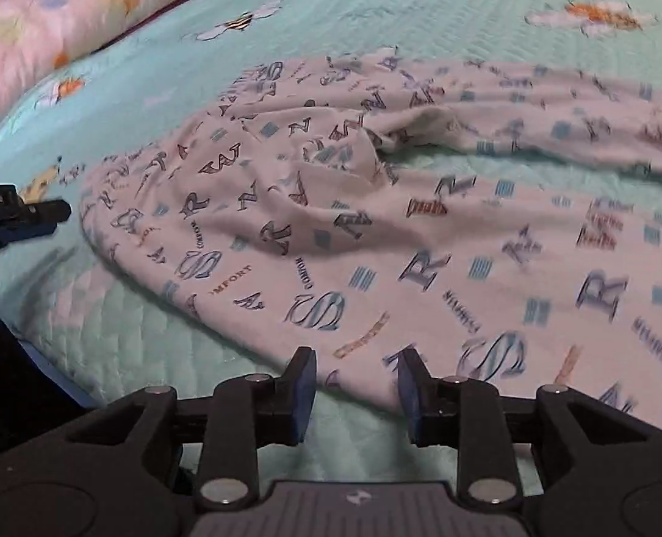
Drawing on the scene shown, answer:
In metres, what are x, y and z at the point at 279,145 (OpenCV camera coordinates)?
(-0.037, -0.087, 0.314)

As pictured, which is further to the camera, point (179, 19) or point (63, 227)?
point (179, 19)

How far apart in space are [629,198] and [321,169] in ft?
0.576

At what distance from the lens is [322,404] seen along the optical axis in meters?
0.180

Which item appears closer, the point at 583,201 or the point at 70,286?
the point at 583,201

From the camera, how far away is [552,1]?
46.6cm

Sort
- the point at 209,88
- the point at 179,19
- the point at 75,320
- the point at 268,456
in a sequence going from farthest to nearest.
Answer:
the point at 179,19
the point at 209,88
the point at 75,320
the point at 268,456

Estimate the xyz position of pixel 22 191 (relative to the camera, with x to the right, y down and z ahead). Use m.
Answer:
(-0.370, -0.086, 0.445)

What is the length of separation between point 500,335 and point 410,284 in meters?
0.051

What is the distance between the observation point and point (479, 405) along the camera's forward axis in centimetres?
9.0

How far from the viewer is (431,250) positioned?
0.703 ft

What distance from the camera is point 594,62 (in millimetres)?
324

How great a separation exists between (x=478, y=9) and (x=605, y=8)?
6.58 inches

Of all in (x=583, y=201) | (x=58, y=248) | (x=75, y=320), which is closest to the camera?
(x=583, y=201)

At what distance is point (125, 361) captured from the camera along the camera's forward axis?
8.67 inches

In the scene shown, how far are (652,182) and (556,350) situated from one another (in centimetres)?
13.9

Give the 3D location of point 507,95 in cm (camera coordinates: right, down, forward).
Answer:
(12.8, -12.7, 29.8)

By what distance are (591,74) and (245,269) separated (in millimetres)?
307

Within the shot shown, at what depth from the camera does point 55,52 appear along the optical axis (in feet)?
2.170

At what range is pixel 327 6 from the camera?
63.1 centimetres

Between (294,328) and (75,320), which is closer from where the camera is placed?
(294,328)

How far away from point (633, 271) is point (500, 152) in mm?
125

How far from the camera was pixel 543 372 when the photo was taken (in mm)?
154
